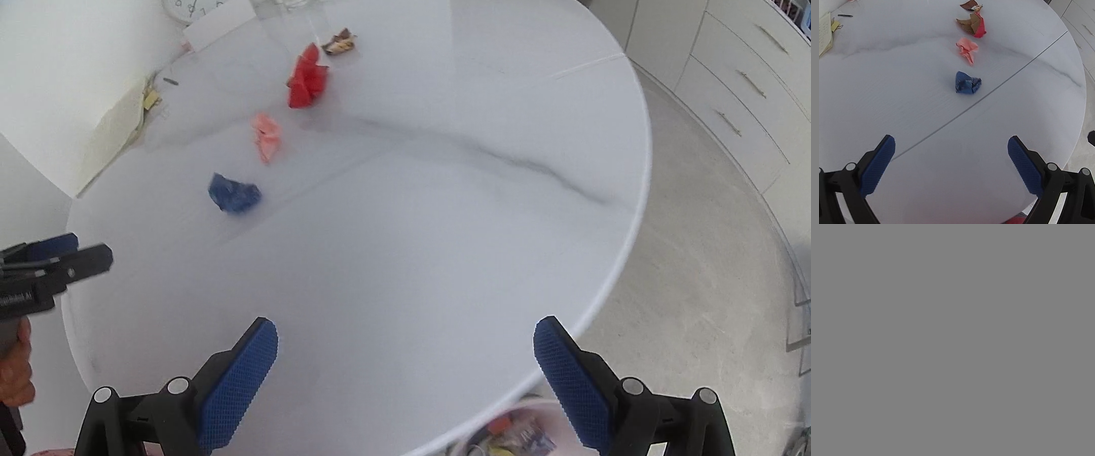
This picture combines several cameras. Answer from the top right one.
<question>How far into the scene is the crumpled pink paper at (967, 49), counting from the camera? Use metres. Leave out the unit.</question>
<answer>0.273</answer>
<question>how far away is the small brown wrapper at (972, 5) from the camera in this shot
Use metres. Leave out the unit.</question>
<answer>0.325</answer>
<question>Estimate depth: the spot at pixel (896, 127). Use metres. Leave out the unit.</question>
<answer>0.237</answer>
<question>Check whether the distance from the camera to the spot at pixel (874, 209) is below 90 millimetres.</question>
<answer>No.</answer>
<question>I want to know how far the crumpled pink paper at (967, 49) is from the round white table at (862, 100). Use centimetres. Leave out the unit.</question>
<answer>24.7</answer>
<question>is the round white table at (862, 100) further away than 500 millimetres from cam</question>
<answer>No.</answer>
